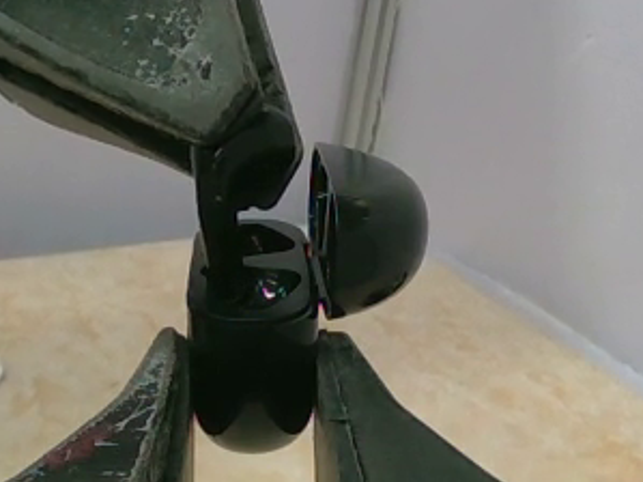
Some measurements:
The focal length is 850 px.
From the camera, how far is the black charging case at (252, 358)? 12.2 cm
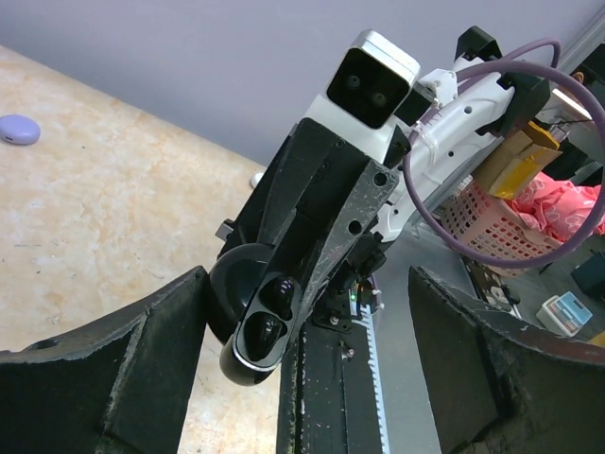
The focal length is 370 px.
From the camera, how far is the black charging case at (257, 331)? 13.4 cm
